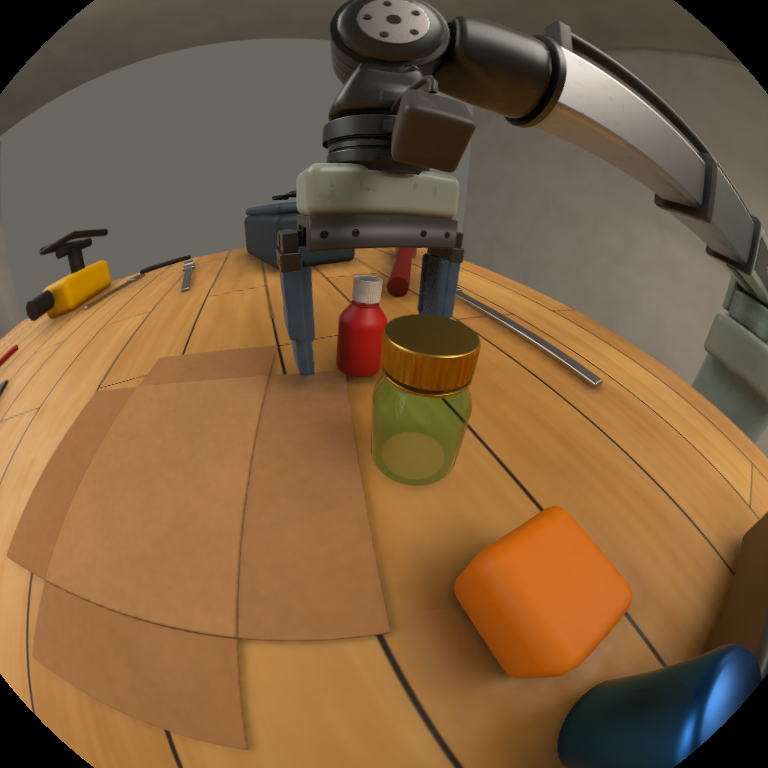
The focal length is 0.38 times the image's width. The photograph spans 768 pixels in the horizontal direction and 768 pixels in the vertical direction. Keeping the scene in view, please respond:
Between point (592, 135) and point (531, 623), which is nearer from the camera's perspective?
point (531, 623)

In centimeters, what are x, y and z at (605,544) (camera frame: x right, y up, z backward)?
(11.7, -8.5, -10.5)

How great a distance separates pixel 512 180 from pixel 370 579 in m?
3.62

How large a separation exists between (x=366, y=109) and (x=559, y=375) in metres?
0.26

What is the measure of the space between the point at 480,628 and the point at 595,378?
0.24 metres

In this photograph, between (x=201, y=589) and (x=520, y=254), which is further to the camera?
(x=520, y=254)

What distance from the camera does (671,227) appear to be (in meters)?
1.17

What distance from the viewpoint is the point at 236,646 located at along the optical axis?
67 mm

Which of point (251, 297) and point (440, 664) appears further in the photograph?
point (251, 297)

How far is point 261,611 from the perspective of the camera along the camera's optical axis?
82 millimetres

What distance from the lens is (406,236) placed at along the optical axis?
0.16 meters

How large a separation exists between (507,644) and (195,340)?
342 millimetres

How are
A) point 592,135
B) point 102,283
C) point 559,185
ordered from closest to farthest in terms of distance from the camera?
point 592,135 → point 102,283 → point 559,185

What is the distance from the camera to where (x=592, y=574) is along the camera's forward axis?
0.202 ft

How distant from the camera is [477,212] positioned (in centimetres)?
312.2

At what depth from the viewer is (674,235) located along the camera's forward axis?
3.844 ft

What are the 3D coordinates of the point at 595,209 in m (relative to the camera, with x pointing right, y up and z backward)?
(1.867, 1.540, -1.747)

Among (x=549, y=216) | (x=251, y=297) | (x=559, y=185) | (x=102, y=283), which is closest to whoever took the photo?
(x=251, y=297)

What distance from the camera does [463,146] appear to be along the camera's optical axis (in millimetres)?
70

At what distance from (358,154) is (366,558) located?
0.635 feet

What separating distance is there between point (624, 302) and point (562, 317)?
233.7 cm

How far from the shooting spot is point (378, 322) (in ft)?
0.64

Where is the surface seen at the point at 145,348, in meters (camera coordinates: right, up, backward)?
(-0.271, 0.040, -0.250)
